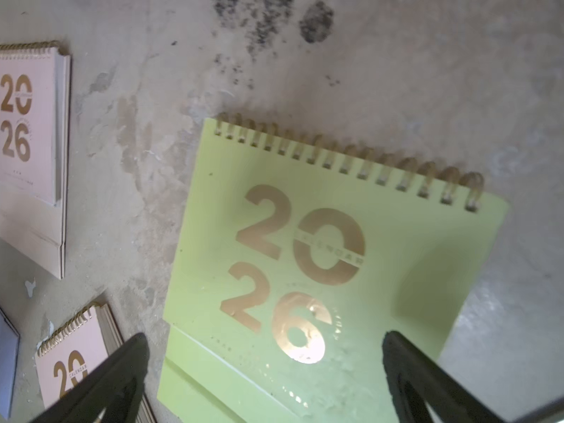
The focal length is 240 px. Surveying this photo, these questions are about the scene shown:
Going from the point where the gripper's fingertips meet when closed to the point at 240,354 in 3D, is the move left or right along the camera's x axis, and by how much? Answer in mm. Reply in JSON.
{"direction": "left", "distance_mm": 20}

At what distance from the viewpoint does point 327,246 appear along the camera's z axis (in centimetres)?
12.3

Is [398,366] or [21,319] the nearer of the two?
[398,366]

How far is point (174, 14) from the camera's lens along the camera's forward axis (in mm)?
162

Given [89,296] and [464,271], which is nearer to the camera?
[464,271]

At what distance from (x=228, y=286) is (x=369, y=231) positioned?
8.8 cm

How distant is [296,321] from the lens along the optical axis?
131mm

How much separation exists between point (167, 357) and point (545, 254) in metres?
0.227

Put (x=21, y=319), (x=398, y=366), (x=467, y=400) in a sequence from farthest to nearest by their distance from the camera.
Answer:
(x=21, y=319)
(x=398, y=366)
(x=467, y=400)

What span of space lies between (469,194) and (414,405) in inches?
2.98

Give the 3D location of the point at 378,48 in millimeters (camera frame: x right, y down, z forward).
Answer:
(47, -75, 120)

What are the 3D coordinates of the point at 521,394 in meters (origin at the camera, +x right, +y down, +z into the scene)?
(0.103, 0.074, 0.111)

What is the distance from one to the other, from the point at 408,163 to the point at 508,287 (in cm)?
6.5

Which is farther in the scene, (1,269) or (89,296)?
(1,269)

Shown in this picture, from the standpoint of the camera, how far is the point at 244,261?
141mm

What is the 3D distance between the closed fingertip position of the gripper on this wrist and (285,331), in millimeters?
42

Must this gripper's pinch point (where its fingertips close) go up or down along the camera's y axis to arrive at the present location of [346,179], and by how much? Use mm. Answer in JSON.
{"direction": "up", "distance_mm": 65}

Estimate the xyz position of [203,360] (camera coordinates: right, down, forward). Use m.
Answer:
(-0.054, 0.096, 0.160)

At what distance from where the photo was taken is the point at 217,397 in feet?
0.519

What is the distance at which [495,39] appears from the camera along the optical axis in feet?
0.345

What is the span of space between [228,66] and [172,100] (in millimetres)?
51

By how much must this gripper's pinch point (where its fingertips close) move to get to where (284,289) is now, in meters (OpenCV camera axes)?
(0.008, -0.010, 0.037)

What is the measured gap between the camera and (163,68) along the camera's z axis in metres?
0.170

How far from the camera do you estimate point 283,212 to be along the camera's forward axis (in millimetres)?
130

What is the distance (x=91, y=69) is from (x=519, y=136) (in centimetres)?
29.9

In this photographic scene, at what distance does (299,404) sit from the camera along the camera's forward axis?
0.442ft

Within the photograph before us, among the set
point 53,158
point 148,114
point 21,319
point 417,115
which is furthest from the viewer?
point 21,319
